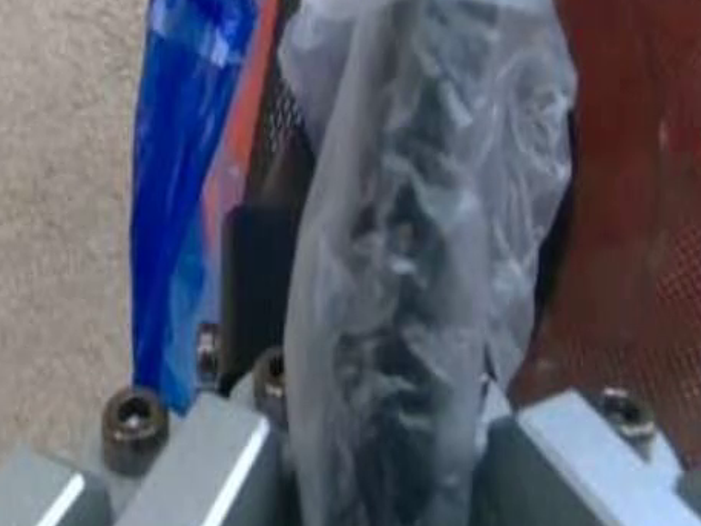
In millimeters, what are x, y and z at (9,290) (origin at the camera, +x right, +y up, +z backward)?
(-188, -12, -395)

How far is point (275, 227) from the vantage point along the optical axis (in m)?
0.126

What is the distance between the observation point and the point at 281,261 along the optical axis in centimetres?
12.5

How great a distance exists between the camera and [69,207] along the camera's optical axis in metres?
0.413

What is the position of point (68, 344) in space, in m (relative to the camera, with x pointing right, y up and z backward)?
(-0.158, -0.034, -0.408)

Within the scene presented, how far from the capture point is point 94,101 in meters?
0.423

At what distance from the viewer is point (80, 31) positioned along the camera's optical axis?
1.385 feet

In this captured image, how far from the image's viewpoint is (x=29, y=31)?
0.409m

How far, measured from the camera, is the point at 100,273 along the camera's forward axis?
0.418m

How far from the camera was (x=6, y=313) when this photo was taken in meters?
0.394

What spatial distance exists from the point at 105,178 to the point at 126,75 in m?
0.049

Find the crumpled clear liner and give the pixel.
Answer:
(419, 144)
